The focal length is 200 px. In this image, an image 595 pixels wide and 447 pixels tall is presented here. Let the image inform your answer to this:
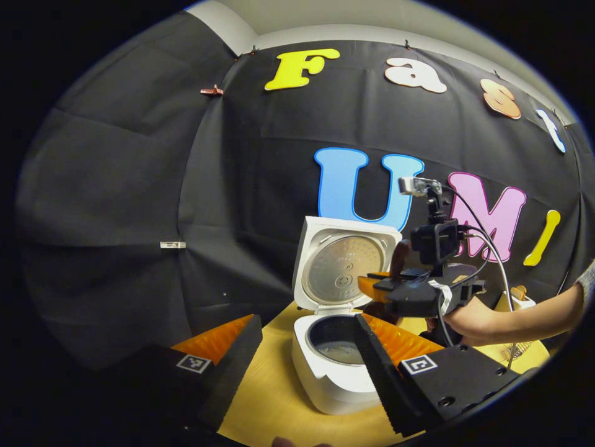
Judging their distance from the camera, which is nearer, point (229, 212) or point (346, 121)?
point (346, 121)

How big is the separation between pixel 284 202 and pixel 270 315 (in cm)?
55.5

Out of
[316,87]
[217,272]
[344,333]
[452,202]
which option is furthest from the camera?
[217,272]

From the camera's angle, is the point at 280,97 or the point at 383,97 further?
the point at 280,97

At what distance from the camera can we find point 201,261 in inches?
26.55

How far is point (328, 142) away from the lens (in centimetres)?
57.2

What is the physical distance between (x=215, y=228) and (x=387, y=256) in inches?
23.26

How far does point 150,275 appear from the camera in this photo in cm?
49.9

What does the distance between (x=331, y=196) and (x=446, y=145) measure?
0.431 m

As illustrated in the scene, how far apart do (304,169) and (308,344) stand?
0.542 metres

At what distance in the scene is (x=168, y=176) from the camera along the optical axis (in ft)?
1.788

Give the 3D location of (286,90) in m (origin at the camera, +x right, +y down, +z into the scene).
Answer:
(-0.050, -0.567, 0.588)

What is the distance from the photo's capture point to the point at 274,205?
665 mm

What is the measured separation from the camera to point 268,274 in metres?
0.747

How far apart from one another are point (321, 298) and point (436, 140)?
625 millimetres

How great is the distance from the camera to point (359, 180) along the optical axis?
564mm

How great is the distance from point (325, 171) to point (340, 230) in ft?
0.941

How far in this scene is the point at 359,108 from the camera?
52.4 centimetres

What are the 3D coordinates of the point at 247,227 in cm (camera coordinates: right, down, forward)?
(-18.3, 1.6, 70.9)

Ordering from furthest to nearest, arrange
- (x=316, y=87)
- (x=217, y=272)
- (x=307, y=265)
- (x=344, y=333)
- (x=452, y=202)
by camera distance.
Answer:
(x=217, y=272) > (x=316, y=87) > (x=452, y=202) > (x=344, y=333) > (x=307, y=265)

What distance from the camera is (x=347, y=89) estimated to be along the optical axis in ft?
1.722

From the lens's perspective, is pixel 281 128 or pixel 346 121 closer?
pixel 346 121

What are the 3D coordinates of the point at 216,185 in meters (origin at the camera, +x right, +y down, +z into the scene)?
(-0.301, -0.158, 0.682)
